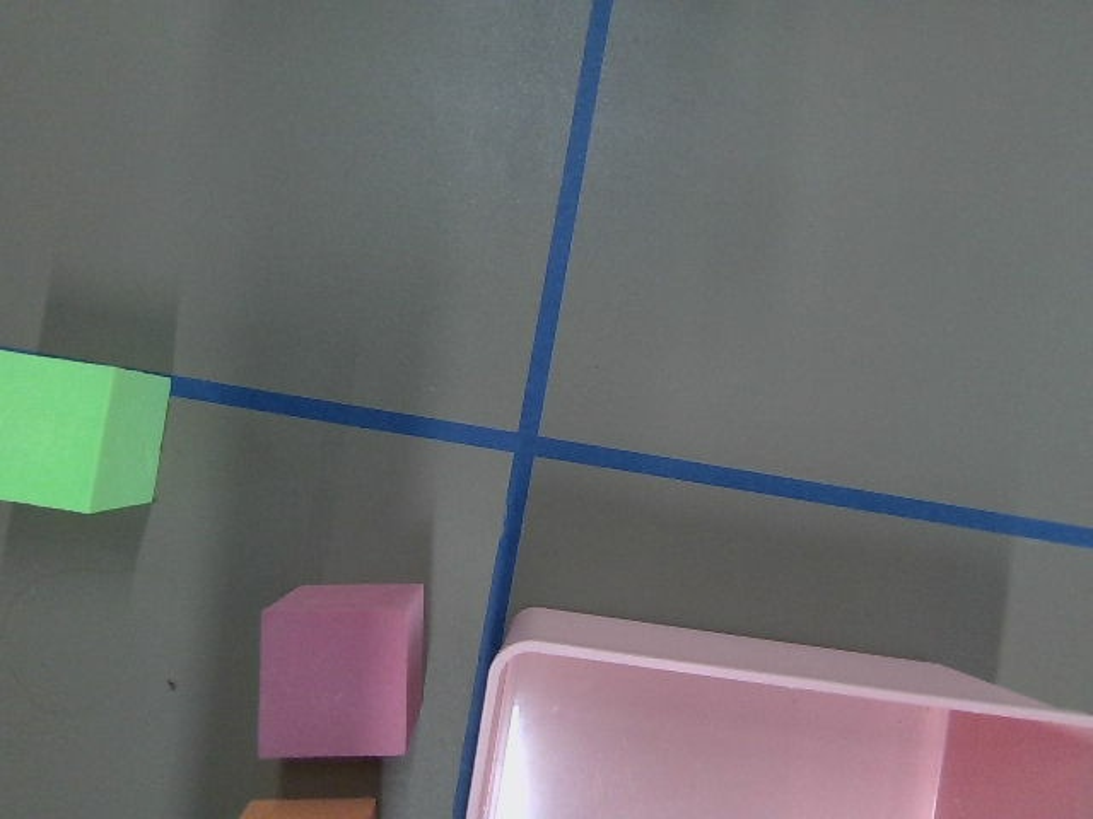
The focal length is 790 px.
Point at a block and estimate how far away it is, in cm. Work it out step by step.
Position in the image: (81, 425)
Edge pixels: (64, 509), (86, 364)
Size in pixels = √((86 - 64)² + (509 - 364)²) = 147 px
True size ≈ 5.9 cm
Distance from the camera = focal length · true size / size in pixels = 790 · 5.9 / 147 = 31.7 cm
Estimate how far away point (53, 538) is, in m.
0.377
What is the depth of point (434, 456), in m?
0.388
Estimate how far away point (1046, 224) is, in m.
0.409
